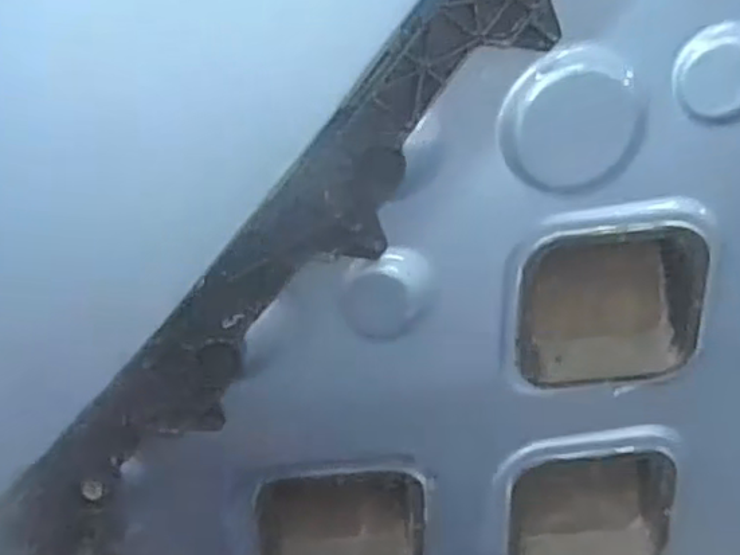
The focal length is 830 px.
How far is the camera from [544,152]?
15.01 inches

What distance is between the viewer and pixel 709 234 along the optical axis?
1.367ft

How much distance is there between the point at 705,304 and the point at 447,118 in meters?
0.169

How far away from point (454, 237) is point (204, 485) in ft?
0.585

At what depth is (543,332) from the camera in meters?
0.441

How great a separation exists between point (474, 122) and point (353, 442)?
0.582 ft

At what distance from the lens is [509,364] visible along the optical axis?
426 mm

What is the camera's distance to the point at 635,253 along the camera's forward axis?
0.449 meters

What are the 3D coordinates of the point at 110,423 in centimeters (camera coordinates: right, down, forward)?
(-11.5, 6.5, 36.2)

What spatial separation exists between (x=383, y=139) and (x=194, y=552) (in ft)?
0.842

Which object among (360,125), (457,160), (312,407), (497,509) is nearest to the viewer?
(360,125)

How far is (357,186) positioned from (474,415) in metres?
0.154

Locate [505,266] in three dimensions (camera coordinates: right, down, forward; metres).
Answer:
(0.062, -0.005, 0.402)

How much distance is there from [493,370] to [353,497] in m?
0.117

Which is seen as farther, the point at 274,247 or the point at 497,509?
the point at 497,509

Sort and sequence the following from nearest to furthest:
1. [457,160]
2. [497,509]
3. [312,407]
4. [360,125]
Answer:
1. [360,125]
2. [457,160]
3. [312,407]
4. [497,509]

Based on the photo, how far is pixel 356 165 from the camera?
34.2cm

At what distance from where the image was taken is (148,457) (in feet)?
1.275

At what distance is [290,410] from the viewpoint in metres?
0.413

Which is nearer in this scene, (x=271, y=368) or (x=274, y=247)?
(x=274, y=247)

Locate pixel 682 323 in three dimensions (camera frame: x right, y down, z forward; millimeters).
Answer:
(155, 22, 444)

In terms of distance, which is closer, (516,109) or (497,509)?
(516,109)

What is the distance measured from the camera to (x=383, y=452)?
0.445 m
